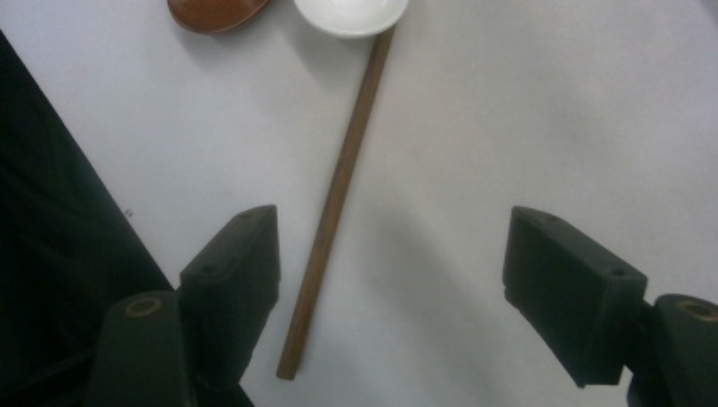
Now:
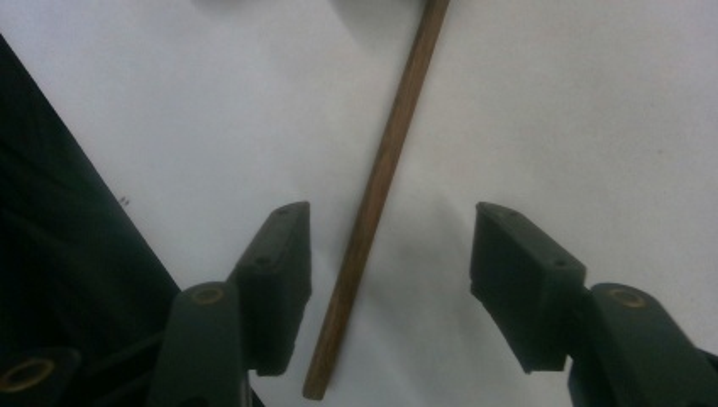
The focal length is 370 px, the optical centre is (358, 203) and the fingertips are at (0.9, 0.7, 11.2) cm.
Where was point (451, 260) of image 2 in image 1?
[416, 258]
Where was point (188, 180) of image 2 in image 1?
[182, 195]
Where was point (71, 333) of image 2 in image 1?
[70, 342]
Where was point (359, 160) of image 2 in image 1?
[322, 175]
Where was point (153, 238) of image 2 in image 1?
[151, 243]
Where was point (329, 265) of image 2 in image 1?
[298, 263]
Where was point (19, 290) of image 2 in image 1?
[27, 303]
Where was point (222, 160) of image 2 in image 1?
[210, 177]
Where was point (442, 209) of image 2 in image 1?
[395, 214]
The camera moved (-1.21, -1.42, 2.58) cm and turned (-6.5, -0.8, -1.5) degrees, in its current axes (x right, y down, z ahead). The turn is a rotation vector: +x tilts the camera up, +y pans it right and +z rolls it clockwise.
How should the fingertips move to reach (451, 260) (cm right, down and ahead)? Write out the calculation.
In image 1: (416, 258)
Lens distortion: small
Corrected for the turn = (416, 258) rotated by (6.5, 0.8, 1.5) degrees = (420, 217)
Parallax in y = 217 - 260 = -43 px
Pixels from centre = 217 - 203 = 14 px
Depth = (focal length × move down - pixels from centre × move ahead) / parallax = (370 × (-1.42) - 14 × 2.58) / (-43) = (-525.4 - 36.12) / (-43) = -561.52 / (-43) = 13.1 cm
Right of the camera = (x - centre x) × depth / focal length = (451 - 358) × 13.1 / 370 = 3.3 cm
Down from the camera = (y - centre y) × depth / focal length = (260 - 203) × 13.1 / 370 = 2.0 cm
Offset = (right, down, depth) - fingertips = (3.3, 2.0, 13.1) - (0.9, 0.7, 11.2) = (2.4, 1.3, 1.9) cm
Between the fingers? no
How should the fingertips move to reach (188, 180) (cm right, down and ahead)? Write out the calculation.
In image 1: (182, 195)
Lens distortion: small
Corrected for the turn = (182, 195) rotated by (6.5, 0.8, 1.5) degrees = (187, 148)
Parallax in y = 148 - 180 = -32 px
Pixels from centre = 148 - 203 = -55 px
Depth = (focal length × move down - pixels from centre × move ahead) / parallax = (370 × (-1.42) - (-55) × 2.58) / (-32) = (-525.4 - (-141.9)) / (-32) = -383.5 / (-32) = 12.0 cm
Right of the camera = (x - centre x) × depth / focal length = (188 - 358) × 12.0 / 370 = -5.5 cm
Down from the camera = (y - centre y) × depth / focal length = (180 - 203) × 12.0 / 370 = -0.7 cm
Offset = (right, down, depth) - fingertips = (-5.5, -0.7, 12.0) - (0.9, 0.7, 11.2) = (-6.4, -1.4, 0.8) cm
Between the fingers? no
